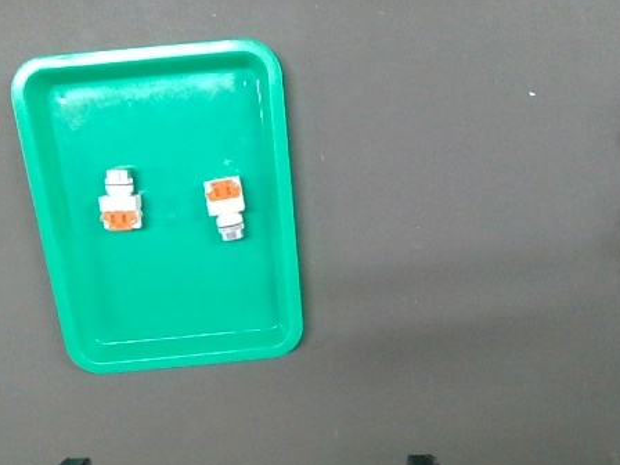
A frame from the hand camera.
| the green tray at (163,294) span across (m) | 0.263 |
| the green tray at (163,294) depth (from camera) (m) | 0.608 |
